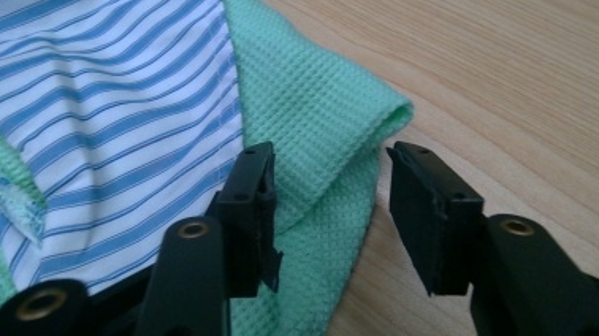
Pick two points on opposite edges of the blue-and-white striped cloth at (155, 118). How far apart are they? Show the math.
Real size ≈ 7.3 cm
Edge pixels: (13, 146), (238, 102)
Size in the image = √((238 - 13)² + (146 - 102)²) = 229 px
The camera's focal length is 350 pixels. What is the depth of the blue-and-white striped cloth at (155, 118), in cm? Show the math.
Distance from the camera = focal length × real size / size in the image = 350 × 7.3 / 229 = 11.2 cm
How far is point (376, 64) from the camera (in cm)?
14.1
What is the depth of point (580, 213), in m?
0.115
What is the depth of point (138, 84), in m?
0.111
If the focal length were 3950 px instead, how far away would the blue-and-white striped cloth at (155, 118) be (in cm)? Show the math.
Distance from the camera = focal length × real size / size in the image = 3950 × 7.3 / 229 = 125.9 cm
